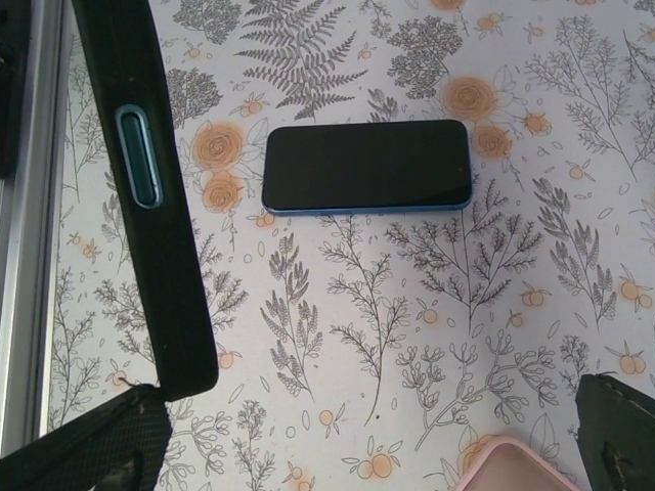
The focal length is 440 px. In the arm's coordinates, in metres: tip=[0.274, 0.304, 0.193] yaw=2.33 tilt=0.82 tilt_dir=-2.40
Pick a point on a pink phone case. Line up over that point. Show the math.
Pink phone case: pixel (508, 470)
Going straight down, the gripper lands at: (376, 418)
Gap right in the picture ≈ 0.074 m
Gap up in the picture ≈ -0.028 m
Picture right, in the arm's axes = (cos(yaw), sin(yaw)) = (cos(2.33), sin(2.33)) = (-0.688, 0.725)
Picture up, in the arm's axes = (-sin(yaw), cos(yaw)) = (-0.725, -0.688)
Move = gap right * picture right + gap up * picture up = 0.074 * (-0.688, 0.725) + (-0.028) * (-0.725, -0.688) = (-0.031, 0.073) m
Target = tip + move = (0.274, 0.304) + (-0.031, 0.073) = (0.243, 0.377) m
Length of the move = sqrt((-0.031)^2 + 0.073^2) = 0.079 m
Lined up already (within 0.02 m)? 0.079 >= 0.02, so no
